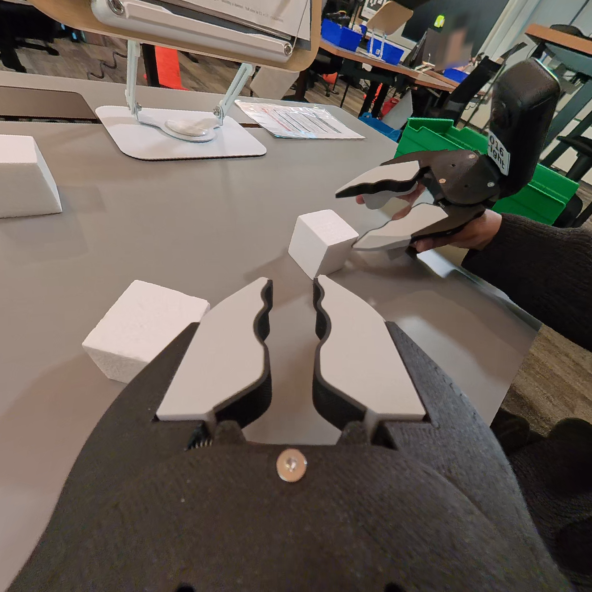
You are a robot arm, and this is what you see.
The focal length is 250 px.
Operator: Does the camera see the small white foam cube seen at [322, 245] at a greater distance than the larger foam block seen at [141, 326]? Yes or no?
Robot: Yes
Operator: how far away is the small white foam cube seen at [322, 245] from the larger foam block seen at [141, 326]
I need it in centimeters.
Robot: Approx. 16.5 cm
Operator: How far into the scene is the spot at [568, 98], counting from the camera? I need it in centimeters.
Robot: Approx. 289.4 cm
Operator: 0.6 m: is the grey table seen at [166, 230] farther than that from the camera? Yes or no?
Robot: No
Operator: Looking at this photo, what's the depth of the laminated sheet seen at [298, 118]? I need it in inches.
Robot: Approx. 24.0 in
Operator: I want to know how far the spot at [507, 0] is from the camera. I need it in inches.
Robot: Approx. 151.7 in
